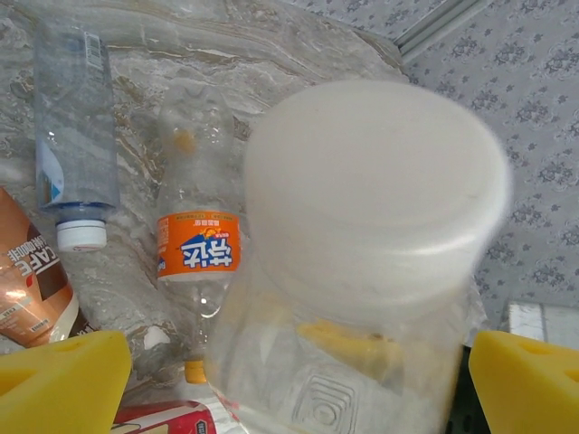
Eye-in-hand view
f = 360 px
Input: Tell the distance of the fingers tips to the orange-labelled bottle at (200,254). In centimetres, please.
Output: around 19.7 centimetres
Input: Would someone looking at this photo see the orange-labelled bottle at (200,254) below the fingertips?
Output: no
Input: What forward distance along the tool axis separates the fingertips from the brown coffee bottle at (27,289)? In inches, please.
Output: around 4.1 inches
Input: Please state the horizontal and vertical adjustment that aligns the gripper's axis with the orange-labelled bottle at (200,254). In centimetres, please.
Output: left: 7.6 centimetres and down: 7.3 centimetres
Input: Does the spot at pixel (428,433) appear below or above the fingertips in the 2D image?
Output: below
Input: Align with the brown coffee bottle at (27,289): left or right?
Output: left
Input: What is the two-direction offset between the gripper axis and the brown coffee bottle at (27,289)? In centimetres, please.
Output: left: 16.6 centimetres and down: 6.1 centimetres
